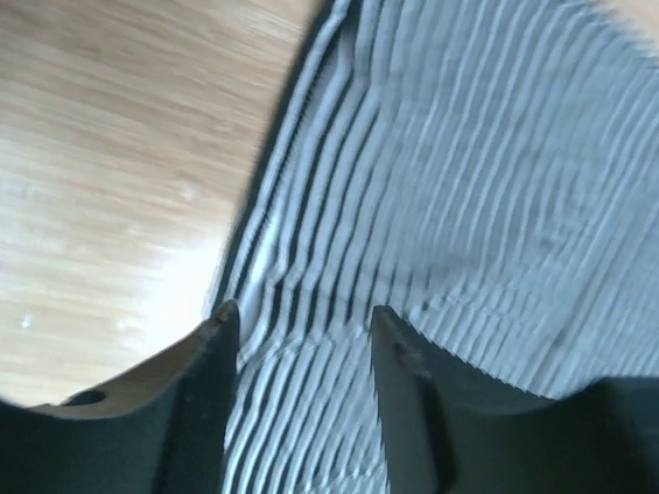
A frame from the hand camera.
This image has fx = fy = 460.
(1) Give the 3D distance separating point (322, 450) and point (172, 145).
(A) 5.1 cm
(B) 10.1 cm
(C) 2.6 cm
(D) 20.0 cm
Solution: D
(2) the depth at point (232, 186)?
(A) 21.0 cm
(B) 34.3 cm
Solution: A
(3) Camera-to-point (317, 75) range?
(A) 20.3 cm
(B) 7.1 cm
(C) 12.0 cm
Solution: A
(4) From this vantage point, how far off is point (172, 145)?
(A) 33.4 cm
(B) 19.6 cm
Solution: B
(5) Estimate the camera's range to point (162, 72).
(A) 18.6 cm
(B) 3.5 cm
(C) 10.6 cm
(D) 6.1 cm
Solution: A
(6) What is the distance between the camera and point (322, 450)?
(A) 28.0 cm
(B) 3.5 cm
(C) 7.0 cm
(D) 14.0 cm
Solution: A
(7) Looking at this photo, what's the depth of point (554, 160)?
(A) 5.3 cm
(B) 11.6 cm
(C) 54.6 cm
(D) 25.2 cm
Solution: D
